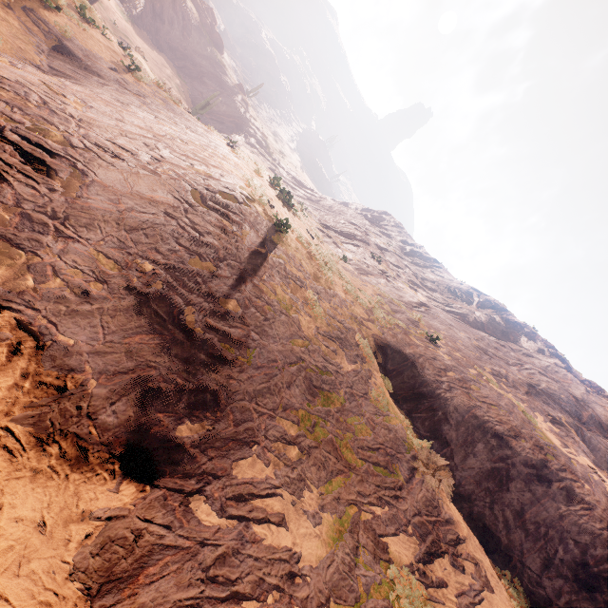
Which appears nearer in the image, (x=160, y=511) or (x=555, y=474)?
(x=160, y=511)

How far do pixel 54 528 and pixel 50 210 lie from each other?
4.29 metres

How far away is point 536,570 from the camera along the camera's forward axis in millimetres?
8273

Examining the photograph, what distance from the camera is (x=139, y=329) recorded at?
16.2 ft

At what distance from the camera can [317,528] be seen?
484cm

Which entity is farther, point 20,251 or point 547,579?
point 547,579

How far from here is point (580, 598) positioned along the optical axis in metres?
7.75

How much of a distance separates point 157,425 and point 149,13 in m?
59.6

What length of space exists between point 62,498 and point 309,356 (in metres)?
5.06

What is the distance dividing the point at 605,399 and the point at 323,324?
3077 centimetres

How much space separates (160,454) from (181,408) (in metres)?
0.71

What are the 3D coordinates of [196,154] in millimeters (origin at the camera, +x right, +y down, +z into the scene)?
(-3004, -4168, 8469)

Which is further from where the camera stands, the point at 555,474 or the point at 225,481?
the point at 555,474

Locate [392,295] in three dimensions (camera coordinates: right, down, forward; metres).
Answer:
(6.02, -0.55, 20.61)

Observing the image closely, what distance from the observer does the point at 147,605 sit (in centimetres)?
319

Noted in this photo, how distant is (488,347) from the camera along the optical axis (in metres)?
22.5

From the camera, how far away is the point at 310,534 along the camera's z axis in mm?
4672

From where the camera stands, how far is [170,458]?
175 inches

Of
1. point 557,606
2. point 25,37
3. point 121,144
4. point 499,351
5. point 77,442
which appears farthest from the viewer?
point 499,351

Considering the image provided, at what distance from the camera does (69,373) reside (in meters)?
4.00

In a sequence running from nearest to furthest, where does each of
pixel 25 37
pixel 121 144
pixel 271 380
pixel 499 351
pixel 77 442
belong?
1. pixel 77 442
2. pixel 271 380
3. pixel 121 144
4. pixel 25 37
5. pixel 499 351

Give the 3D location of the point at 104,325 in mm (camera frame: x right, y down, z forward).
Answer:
(-3009, 322, 4574)

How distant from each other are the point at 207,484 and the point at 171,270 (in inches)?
146
